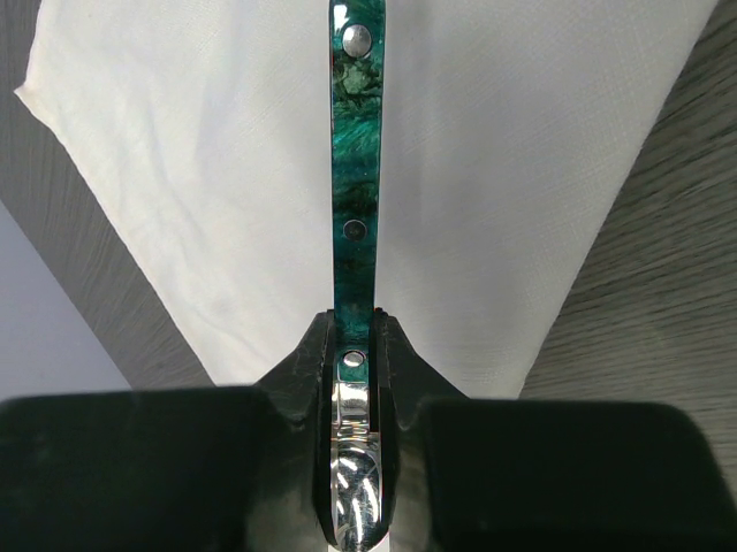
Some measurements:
depth diff the point at 173,90 - the teal handle at pixel 359,173 = 0.09 m
3D dist the teal handle at pixel 359,173 to the point at 27,179 = 0.41 m
range to the point at 135,337 = 0.39 m
farther object (the point at 430,353 | the point at 539,216) = the point at 430,353
